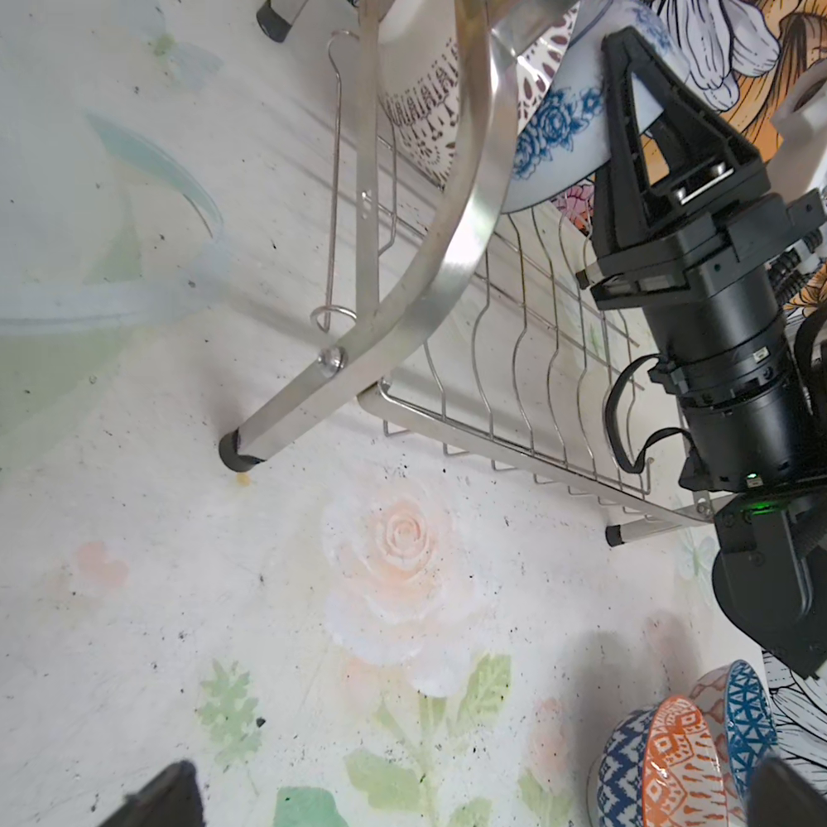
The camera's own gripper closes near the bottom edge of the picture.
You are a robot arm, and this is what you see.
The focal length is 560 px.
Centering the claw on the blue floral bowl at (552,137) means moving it thirty-seven millimetres to the right and one hundred four millimetres up.
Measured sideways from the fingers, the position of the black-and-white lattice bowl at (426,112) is nineteen millimetres to the left.
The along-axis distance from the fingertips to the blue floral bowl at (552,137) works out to two hundred twenty-nine millimetres.
